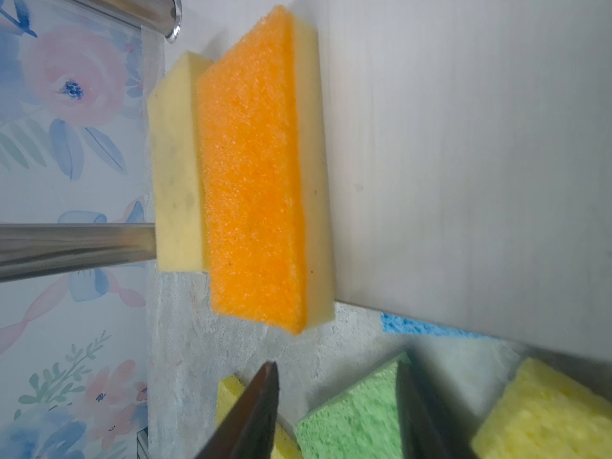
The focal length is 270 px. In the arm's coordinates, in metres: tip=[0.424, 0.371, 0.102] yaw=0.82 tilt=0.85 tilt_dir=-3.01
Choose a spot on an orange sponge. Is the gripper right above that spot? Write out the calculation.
Orange sponge: at (253, 189)
Going straight down, the gripper lands at: (415, 327)
Offset right in the image ≈ -0.037 m
Offset up in the image ≈ 0.064 m
Image right, in the arm's axes = (cos(yaw), sin(yaw)) = (cos(0.82), sin(0.82)) = (0.682, 0.731)
Image up, in the arm's axes = (-sin(yaw), cos(yaw)) = (-0.731, 0.682)
Move = offset right × image right + offset up × image up = -0.037 × (0.682, 0.731) + 0.064 × (-0.731, 0.682) = (-0.072, 0.017) m
New position = tip + move = (0.424, 0.371) + (-0.072, 0.017) = (0.352, 0.388) m
Length of the move = √((-0.072)² + 0.017²) = 0.074 m
Lined up (within 0.02 m)? 0.074 ≥ 0.02, so no
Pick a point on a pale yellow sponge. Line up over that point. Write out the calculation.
Pale yellow sponge: at (174, 167)
Going straight down, the gripper lands at: (415, 327)
Offset right in the image ≈ -0.118 m
Offset up in the image ≈ 0.084 m
Image right, in the arm's axes = (cos(yaw), sin(yaw)) = (cos(0.82), sin(0.82)) = (0.682, 0.731)
Image up, in the arm's axes = (-sin(yaw), cos(yaw)) = (-0.731, 0.682)
Move = offset right × image right + offset up × image up = -0.118 × (0.682, 0.731) + 0.084 × (-0.731, 0.682) = (-0.142, -0.029) m
New position = tip + move = (0.424, 0.371) + (-0.142, -0.029) = (0.282, 0.342) m
Length of the move = √((-0.142)² + (-0.029)²) = 0.145 m
Lined up already (within 0.02 m)? 0.145 ≥ 0.02, so no
